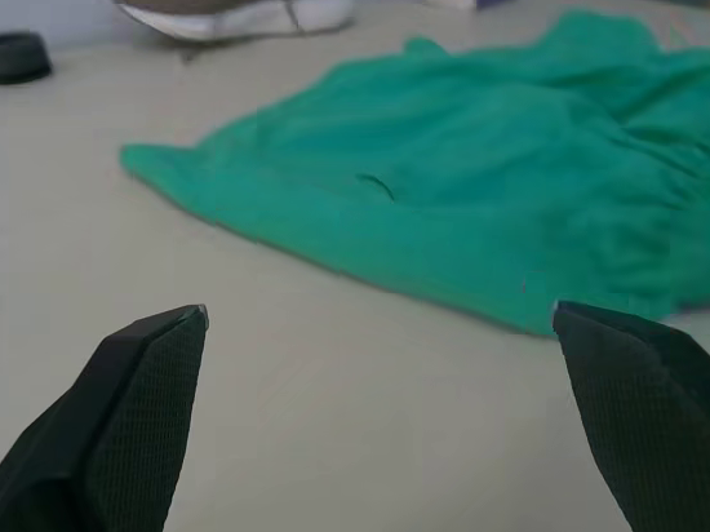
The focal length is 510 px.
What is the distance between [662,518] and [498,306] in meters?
0.158

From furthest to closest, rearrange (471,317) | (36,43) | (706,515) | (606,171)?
(36,43) → (606,171) → (471,317) → (706,515)

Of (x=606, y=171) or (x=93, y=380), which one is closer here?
(x=93, y=380)

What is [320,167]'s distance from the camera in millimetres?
317

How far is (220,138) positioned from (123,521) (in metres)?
0.323

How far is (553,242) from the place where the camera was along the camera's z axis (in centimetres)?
24.2

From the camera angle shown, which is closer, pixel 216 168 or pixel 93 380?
pixel 93 380

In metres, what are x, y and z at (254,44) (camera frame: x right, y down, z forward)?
(-0.112, -0.248, 0.567)

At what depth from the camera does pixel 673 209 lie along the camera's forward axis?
26.5cm

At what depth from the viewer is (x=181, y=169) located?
12.22 inches

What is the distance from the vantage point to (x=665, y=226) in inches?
10.01

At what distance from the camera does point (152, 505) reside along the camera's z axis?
72 millimetres

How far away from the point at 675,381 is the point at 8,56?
23.28 inches

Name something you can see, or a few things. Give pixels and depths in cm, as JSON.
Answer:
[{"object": "leg hem", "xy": [315, 239], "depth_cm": 25.8}]

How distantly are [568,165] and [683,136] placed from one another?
9.2 cm

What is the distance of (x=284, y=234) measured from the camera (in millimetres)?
266

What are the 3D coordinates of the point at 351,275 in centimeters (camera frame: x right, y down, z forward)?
(-0.2, 0.5, 25.3)

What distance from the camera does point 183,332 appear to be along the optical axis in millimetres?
90
